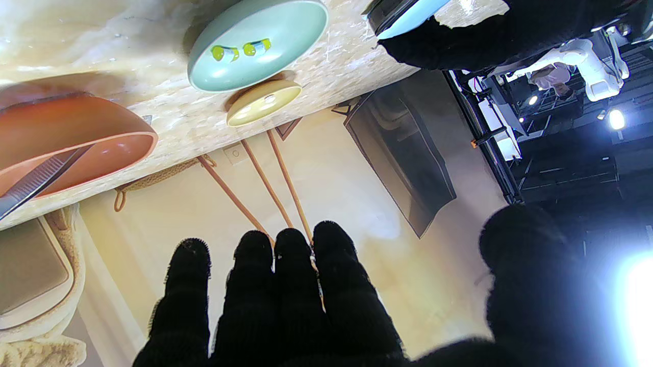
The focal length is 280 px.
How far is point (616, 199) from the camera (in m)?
2.922
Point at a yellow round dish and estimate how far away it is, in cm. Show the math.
Location: (266, 98)
Edges: (227, 118), (296, 83)
Size in pixels = √((296 - 227)² + (118 - 83)²) = 77 px
True size ≈ 8.7 cm
Depth = focal length · true size / size in pixels = 280 · 8.7 / 77 = 31.6 cm
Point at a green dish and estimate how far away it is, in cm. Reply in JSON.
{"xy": [259, 36], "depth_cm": 19.7}
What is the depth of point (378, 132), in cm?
86.7
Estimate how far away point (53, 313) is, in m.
0.363
